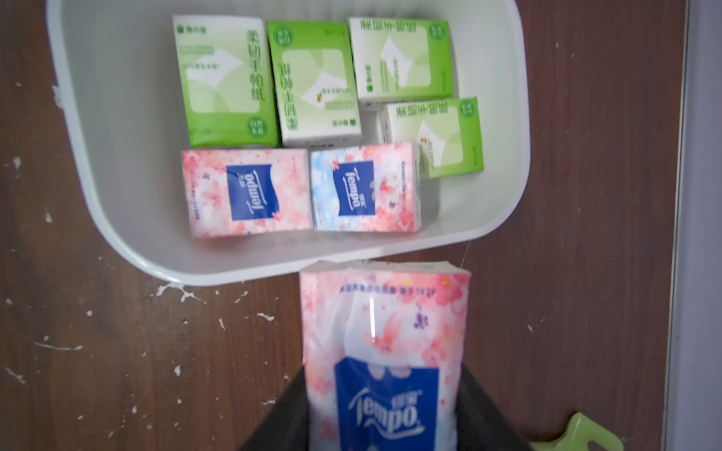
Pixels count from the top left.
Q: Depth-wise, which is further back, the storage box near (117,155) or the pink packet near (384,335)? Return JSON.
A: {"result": "storage box"}
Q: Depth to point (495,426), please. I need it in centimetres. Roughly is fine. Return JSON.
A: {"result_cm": 6}
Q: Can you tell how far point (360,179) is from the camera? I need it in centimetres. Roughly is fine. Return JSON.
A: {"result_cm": 17}
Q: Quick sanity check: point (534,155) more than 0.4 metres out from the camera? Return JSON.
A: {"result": false}
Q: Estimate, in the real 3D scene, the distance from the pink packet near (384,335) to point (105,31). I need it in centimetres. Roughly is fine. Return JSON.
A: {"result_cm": 20}
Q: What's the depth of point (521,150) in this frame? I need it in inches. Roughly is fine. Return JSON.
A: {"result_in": 7}
